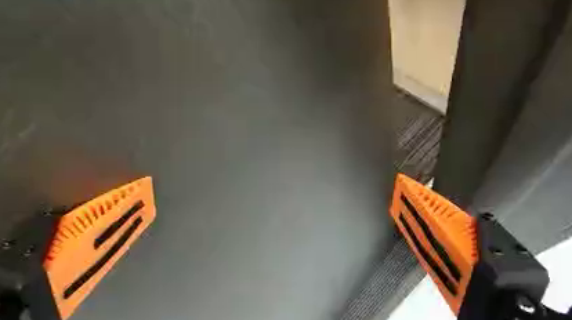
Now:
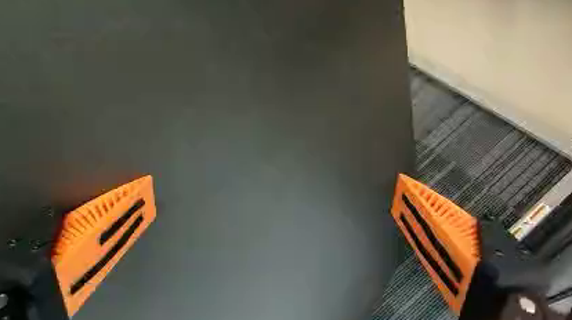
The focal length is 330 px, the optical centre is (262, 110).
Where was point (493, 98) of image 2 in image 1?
[411, 80]
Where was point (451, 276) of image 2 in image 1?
on the gripper
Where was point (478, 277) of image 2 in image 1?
on the gripper
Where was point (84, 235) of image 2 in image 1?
moved
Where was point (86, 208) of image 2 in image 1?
moved
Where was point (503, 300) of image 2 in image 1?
on the gripper
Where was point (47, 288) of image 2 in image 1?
on the gripper
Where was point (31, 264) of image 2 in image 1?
on the gripper
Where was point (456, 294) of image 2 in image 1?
on the gripper
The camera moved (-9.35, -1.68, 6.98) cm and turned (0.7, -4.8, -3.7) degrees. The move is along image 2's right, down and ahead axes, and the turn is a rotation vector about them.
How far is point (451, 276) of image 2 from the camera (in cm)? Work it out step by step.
Match in image 1: it moves with the camera, so can't triangulate
Depth: about 12.8 cm
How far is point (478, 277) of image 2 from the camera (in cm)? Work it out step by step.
Match in image 1: it moves with the camera, so can't triangulate
Depth: about 11.2 cm
